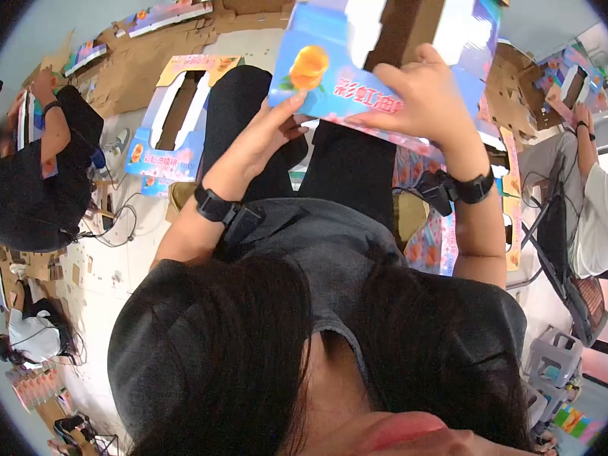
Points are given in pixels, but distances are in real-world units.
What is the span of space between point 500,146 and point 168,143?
1009 millimetres

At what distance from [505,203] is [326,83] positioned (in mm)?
685

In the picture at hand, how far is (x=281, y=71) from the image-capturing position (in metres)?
0.209

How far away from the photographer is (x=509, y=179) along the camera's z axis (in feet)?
1.744

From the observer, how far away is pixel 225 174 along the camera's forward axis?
0.886 ft

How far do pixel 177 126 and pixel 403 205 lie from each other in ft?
1.939

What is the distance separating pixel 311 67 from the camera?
20.4 cm

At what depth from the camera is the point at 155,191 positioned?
60.3 centimetres

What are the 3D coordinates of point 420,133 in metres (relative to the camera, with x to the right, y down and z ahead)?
(0.122, -0.099, 0.208)

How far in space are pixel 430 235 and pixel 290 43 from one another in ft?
1.874

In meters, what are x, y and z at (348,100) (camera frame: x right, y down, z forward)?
(0.049, -0.141, 0.227)

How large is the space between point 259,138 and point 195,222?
5.49 inches

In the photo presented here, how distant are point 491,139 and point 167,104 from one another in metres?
0.973

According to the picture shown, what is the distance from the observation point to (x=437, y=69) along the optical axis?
0.533 ft

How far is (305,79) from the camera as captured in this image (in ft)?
0.697

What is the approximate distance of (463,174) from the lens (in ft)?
0.695

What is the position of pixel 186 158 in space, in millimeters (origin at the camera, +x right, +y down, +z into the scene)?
(-286, -168, 496)

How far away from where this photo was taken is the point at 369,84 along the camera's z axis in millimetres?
209
